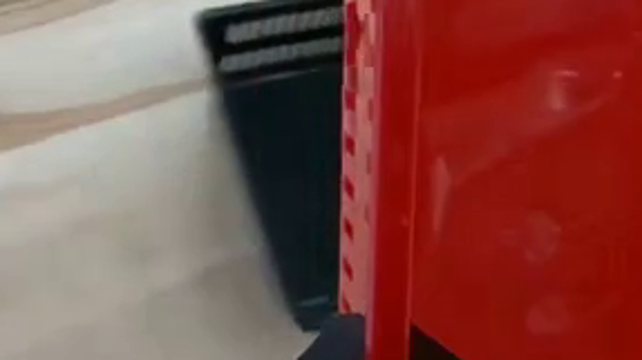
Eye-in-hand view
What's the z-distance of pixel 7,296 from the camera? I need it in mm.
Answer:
Estimated at 327 mm.
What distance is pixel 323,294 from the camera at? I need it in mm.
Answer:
The depth is 369 mm.
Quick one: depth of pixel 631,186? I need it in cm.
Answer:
Roughly 19.6 cm.
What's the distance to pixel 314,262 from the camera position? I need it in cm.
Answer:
Roughly 37.4 cm.
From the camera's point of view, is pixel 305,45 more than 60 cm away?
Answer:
no
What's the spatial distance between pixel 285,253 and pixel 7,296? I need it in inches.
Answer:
5.2 in or so.
